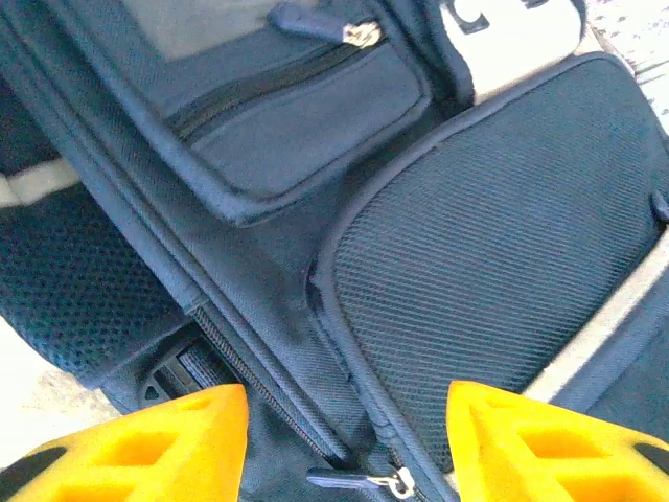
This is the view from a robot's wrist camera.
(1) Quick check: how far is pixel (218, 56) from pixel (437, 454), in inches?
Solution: 6.2 inches.
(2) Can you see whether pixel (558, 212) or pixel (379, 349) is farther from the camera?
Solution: Pixel (558, 212).
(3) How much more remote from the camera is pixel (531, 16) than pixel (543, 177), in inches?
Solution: 1.2 inches.
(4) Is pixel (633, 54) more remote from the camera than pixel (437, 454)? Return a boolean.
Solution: True
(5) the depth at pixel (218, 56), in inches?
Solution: 5.8 inches.
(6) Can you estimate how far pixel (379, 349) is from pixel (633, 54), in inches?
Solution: 30.8 inches.
